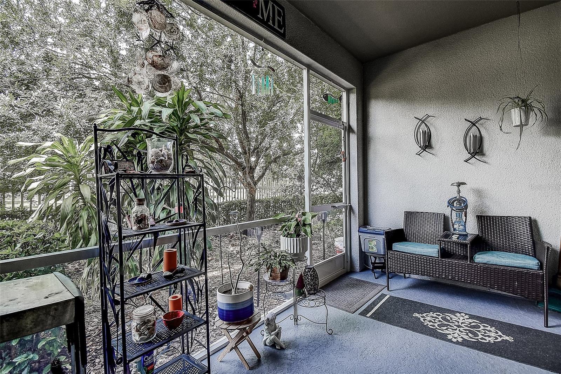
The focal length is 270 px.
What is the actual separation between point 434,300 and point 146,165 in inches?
122

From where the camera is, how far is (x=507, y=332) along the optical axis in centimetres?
225

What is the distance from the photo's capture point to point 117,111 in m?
1.53

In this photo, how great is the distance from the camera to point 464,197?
10.7ft

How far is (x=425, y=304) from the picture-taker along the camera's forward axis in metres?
2.80

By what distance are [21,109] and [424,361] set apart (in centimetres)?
288

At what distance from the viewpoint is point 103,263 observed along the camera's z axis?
1360 millimetres

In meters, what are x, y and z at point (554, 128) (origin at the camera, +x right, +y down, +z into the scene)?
(2.83, -0.61, 2.79)

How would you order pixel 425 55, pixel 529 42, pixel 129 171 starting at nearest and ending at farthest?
pixel 129 171, pixel 529 42, pixel 425 55

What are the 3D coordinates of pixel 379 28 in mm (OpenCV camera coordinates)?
(1154, -1844, 3129)

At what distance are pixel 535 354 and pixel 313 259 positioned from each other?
1.97 m

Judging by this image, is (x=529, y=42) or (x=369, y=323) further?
(x=529, y=42)

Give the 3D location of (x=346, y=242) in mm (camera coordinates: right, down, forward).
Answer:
(957, 798, 3881)

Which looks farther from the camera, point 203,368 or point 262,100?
point 262,100

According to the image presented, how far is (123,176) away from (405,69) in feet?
12.4

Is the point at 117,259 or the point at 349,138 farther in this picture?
the point at 349,138

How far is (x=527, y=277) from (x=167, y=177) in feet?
10.3

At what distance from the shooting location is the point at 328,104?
358 centimetres

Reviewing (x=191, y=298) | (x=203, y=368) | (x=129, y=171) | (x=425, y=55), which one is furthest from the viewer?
(x=425, y=55)

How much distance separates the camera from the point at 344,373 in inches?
71.9

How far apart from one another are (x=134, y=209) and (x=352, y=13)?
2884mm

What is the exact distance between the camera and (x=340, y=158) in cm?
388

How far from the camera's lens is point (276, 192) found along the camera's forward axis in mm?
2818
